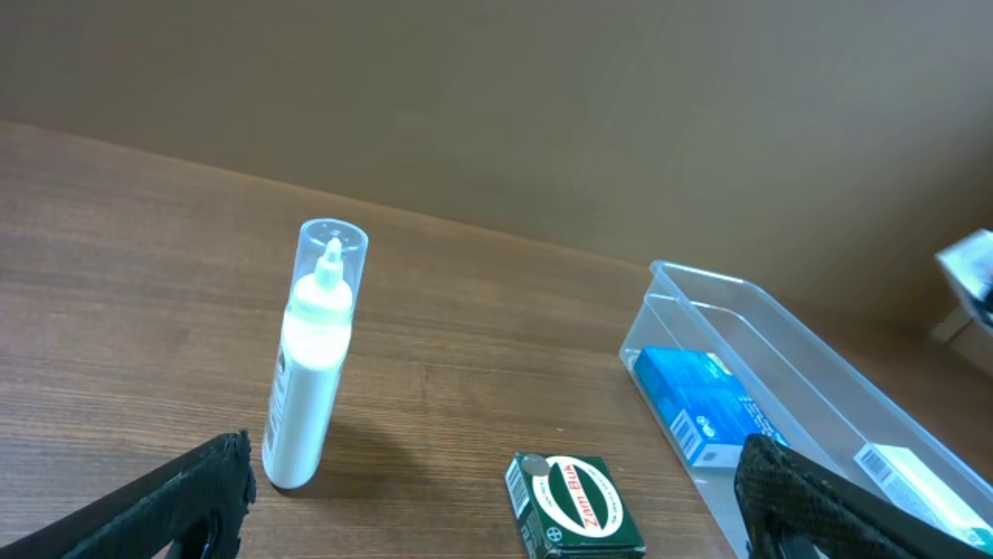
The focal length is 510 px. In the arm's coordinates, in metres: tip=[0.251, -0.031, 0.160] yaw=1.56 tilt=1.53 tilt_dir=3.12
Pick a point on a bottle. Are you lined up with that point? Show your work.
Bottle: pixel (315, 339)
Spot straight below the gripper: below the picture
Gap right in the picture ≈ -0.058 m
Gap up in the picture ≈ 0.111 m
Picture right, in the arm's axes = (cos(yaw), sin(yaw)) = (cos(1.56), sin(1.56)) = (0.011, 1.000)
Picture up, in the arm's axes = (-sin(yaw), cos(yaw)) = (-1.000, 0.011)
Move = gap right * picture right + gap up * picture up = -0.058 * (0.011, 1.000) + 0.111 * (-1.000, 0.011) = (-0.112, -0.057) m
Target = tip + move = (0.251, -0.031) + (-0.112, -0.057) = (0.139, -0.088) m
Distance to move = sqrt((-0.112)^2 + (-0.057)^2) = 0.126 m
Lined up (within 0.02 m)? 0.126 >= 0.02, so no
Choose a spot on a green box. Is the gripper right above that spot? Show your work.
Green box: pixel (570, 511)
Spot straight below the gripper: below the picture
Gap right in the picture ≈ 0.093 m
Gap up in the picture ≈ 0.114 m
Picture right, in the arm's axes = (cos(yaw), sin(yaw)) = (cos(1.56), sin(1.56)) = (0.011, 1.000)
Picture up, in the arm's axes = (-sin(yaw), cos(yaw)) = (-1.000, 0.011)
Move = gap right * picture right + gap up * picture up = 0.093 * (0.011, 1.000) + 0.114 * (-1.000, 0.011) = (-0.113, 0.094) m
Target = tip + move = (0.251, -0.031) + (-0.113, 0.094) = (0.138, 0.063) m
Distance to move = sqrt((-0.113)^2 + 0.094^2) = 0.147 m
Lined up (within 0.02 m)? 0.147 >= 0.02, so no
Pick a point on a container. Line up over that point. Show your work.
Container: pixel (846, 404)
Spot straight below the gripper: below the picture
Gap right in the picture ≈ 0.318 m
Gap up in the picture ≈ 0.226 m
Picture right, in the arm's axes = (cos(yaw), sin(yaw)) = (cos(1.56), sin(1.56)) = (0.011, 1.000)
Picture up, in the arm's axes = (-sin(yaw), cos(yaw)) = (-1.000, 0.011)
Move = gap right * picture right + gap up * picture up = 0.318 * (0.011, 1.000) + 0.226 * (-1.000, 0.011) = (-0.223, 0.320) m
Target = tip + move = (0.251, -0.031) + (-0.223, 0.320) = (0.028, 0.289) m
Distance to move = sqrt((-0.223)^2 + 0.320^2) = 0.390 m
Lined up already (within 0.02 m)? 0.390 >= 0.02, so no
